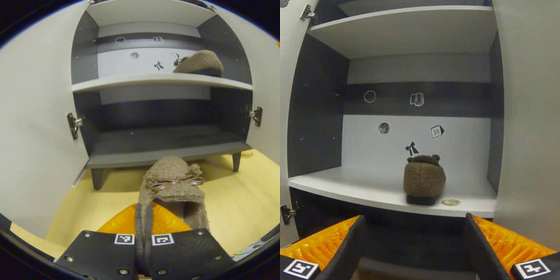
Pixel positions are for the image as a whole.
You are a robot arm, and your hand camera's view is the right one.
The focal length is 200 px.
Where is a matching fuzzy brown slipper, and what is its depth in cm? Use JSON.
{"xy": [424, 180], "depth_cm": 35.7}
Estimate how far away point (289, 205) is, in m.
0.421
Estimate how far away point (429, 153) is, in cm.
65.2
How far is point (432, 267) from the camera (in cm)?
36.6
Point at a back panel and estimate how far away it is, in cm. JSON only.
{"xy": [415, 133], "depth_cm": 66.1}
